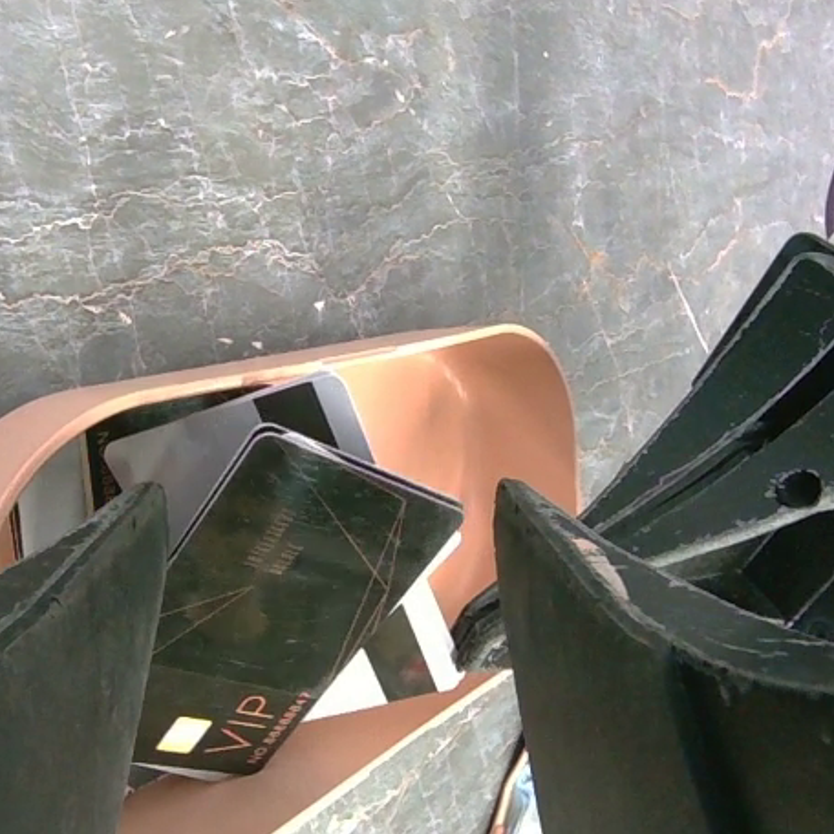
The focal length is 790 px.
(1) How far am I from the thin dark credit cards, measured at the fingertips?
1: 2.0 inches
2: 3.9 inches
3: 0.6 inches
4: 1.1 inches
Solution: 4: 1.1 inches
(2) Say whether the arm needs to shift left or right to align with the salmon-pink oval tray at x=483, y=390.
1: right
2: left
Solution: 1: right
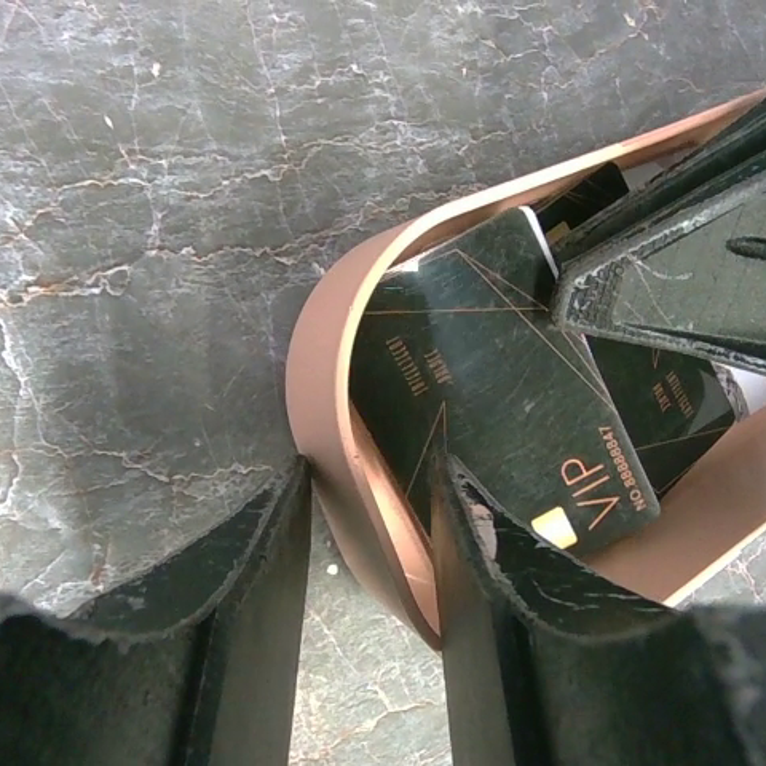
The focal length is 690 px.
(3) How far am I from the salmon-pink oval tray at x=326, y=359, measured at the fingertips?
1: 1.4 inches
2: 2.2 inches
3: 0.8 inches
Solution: 1: 1.4 inches
